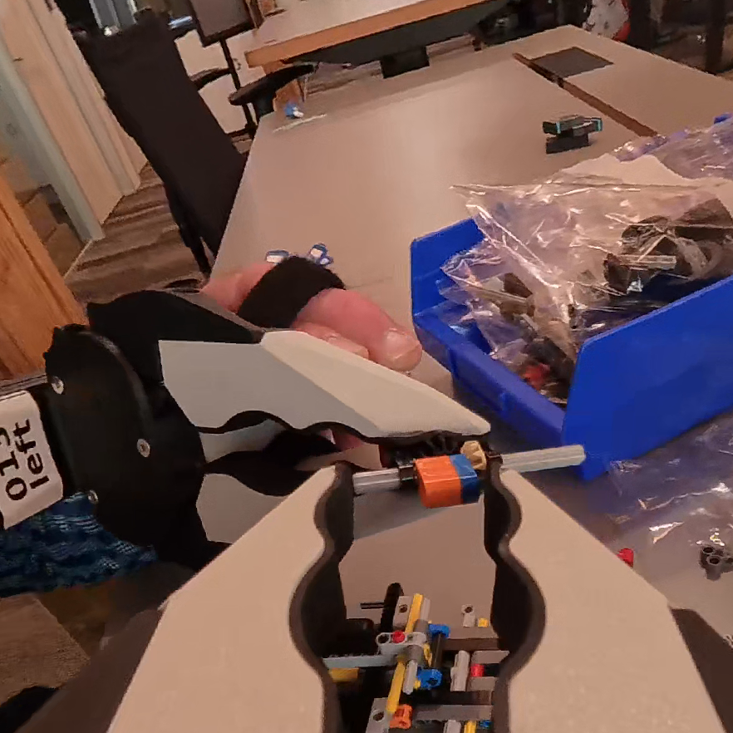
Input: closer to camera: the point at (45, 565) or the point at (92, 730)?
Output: the point at (92, 730)
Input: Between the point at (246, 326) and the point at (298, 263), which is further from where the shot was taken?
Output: the point at (298, 263)
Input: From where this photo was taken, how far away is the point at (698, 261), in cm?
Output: 38.5 centimeters
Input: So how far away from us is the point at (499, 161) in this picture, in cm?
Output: 100.1 centimeters
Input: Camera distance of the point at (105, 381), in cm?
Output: 22.3 centimeters
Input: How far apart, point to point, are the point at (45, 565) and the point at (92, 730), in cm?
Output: 38.6 centimeters
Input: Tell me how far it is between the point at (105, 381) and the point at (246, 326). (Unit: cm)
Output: 6.2 centimeters
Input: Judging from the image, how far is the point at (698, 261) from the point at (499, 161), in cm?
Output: 65.1 centimeters
